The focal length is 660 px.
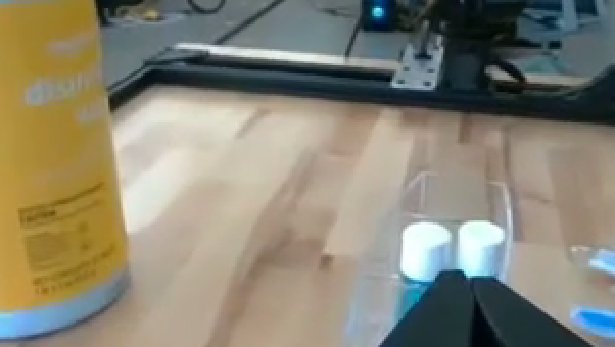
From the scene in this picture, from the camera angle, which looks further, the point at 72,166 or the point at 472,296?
the point at 72,166

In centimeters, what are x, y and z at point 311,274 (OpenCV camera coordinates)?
(0.4, 7.1, 47.0)

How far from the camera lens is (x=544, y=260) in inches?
18.66

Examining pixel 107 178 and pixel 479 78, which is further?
pixel 479 78

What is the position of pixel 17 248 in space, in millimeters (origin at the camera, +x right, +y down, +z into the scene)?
(-156, 41, 386)

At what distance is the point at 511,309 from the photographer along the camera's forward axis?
8.7 cm

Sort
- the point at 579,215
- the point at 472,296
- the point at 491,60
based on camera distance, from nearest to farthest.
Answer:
the point at 472,296 → the point at 579,215 → the point at 491,60

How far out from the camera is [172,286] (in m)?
0.462

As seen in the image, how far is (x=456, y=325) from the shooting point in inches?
3.25

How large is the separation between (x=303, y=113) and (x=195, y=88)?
147mm

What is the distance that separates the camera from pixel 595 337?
0.393 metres

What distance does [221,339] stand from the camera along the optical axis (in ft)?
1.351

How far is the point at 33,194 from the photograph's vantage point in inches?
14.76

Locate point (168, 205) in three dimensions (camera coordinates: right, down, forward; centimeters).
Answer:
(-11.0, 2.6, 56.2)

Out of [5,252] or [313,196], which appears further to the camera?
[313,196]

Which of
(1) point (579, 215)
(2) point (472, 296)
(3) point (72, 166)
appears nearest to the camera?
(2) point (472, 296)

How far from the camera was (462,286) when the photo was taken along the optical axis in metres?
0.098

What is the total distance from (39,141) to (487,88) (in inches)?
20.85

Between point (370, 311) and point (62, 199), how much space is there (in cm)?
19.5

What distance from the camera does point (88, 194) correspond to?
1.279 ft

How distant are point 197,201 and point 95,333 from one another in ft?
0.557

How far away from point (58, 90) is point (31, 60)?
0.063 feet

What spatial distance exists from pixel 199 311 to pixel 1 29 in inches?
7.90
